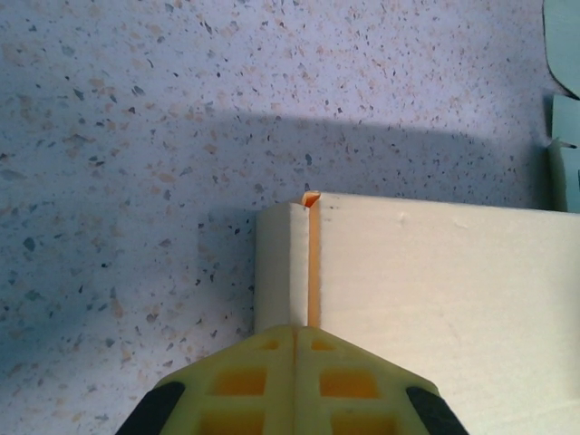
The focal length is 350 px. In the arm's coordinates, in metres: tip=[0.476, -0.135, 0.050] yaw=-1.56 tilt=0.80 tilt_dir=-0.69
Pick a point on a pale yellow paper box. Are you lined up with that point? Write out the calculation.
Pale yellow paper box: pixel (435, 290)
Spot straight below the gripper: (235, 323)
Offset right in the picture ≈ 0.052 m
Offset up in the picture ≈ 0.012 m
Picture right, in the arm's axes = (cos(yaw), sin(yaw)) = (cos(-1.56), sin(-1.56)) = (0.011, -1.000)
Picture up, in the arm's axes = (-sin(yaw), cos(yaw)) = (1.000, 0.011)
Move = offset right × picture right + offset up × picture up = 0.052 × (0.011, -1.000) + 0.012 × (1.000, 0.011) = (0.013, -0.052) m
Target = tip + move = (0.476, -0.135) + (0.013, -0.052) = (0.489, -0.187) m
Length of the move = √(0.013² + (-0.052)²) = 0.054 m
Lined up (within 0.02 m)? 0.054 ≥ 0.02, so no
